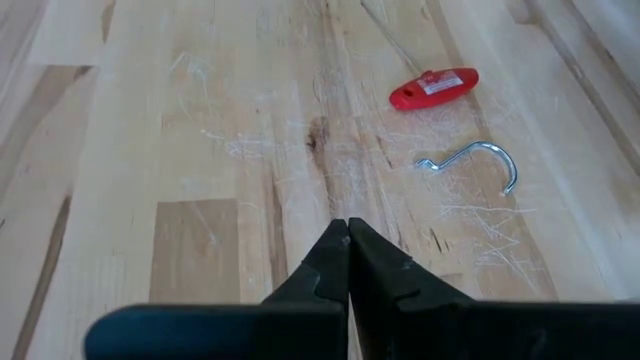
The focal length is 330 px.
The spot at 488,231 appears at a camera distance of 0.205 m.
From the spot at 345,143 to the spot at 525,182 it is 0.130 m.
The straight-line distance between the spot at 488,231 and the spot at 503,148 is 0.071 m.
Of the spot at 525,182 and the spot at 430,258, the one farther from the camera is the spot at 525,182.
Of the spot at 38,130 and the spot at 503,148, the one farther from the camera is the spot at 503,148.
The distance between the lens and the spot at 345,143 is 0.219 m.
